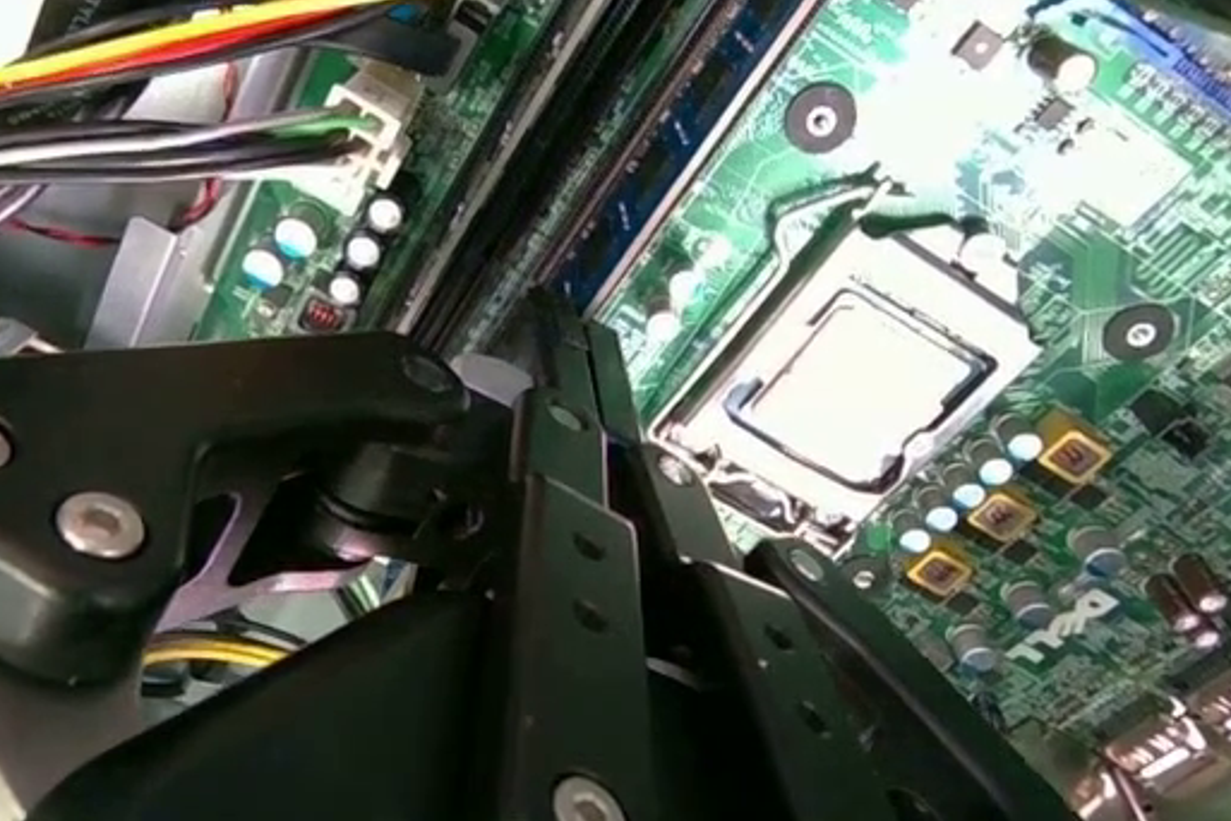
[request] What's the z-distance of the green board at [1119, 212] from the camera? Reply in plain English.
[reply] Looking through the camera, the green board at [1119, 212] is about 16 cm away.
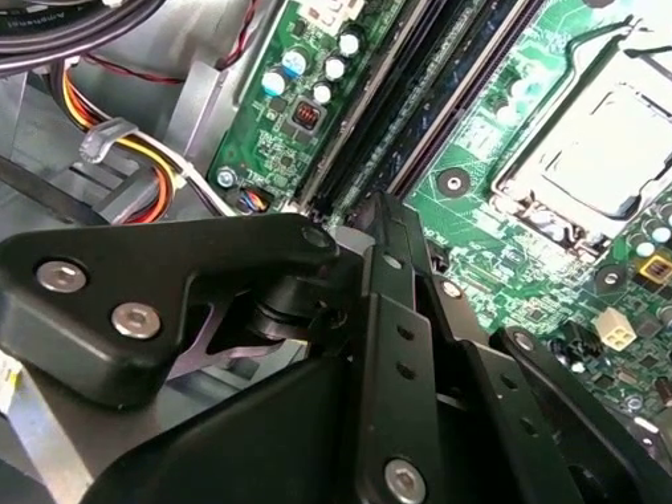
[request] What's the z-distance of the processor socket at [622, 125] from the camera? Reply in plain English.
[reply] Looking through the camera, the processor socket at [622, 125] is about 17 cm away.
